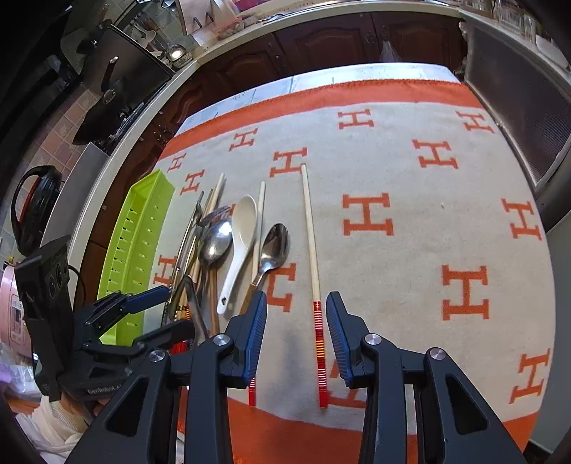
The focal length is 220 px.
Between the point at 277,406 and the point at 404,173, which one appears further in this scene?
the point at 404,173

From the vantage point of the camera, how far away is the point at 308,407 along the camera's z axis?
0.145 metres

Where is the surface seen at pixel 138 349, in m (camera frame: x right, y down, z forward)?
(-0.113, 0.075, 0.113)

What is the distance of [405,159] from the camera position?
201mm

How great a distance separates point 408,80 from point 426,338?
37.5 cm

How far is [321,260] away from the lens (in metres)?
0.193

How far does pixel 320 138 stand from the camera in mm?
254

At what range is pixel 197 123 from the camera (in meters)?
0.438

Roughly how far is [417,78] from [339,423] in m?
0.471

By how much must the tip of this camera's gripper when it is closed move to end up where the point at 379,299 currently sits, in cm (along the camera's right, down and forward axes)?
(6.6, 0.7, 3.3)

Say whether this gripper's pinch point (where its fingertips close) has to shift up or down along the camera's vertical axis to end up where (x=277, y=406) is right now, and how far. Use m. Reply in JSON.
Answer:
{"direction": "down", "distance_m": 0.104}

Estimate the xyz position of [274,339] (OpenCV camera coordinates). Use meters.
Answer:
(-0.018, 0.083, 0.180)

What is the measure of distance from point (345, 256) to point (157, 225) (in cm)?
29.0

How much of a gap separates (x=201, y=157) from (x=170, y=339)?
31.8 cm

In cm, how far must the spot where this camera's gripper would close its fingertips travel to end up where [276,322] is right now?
6.7

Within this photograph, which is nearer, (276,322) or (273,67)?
(276,322)

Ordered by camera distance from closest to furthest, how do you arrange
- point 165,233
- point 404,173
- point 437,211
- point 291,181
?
point 437,211 < point 404,173 < point 291,181 < point 165,233

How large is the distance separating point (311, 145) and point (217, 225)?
152mm

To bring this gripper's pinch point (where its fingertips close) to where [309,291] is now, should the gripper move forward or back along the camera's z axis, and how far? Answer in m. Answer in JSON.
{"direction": "forward", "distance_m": 0.057}

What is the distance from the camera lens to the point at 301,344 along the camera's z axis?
170 millimetres

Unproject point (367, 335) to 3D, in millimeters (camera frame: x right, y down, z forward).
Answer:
(29, 36, 79)

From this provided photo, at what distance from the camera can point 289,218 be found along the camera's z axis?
0.223 meters

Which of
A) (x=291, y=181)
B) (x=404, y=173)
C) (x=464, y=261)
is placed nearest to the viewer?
(x=464, y=261)

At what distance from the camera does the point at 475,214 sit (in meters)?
0.152

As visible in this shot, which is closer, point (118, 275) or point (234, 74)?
point (118, 275)

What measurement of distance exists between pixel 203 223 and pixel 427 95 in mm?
366

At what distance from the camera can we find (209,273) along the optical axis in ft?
0.750
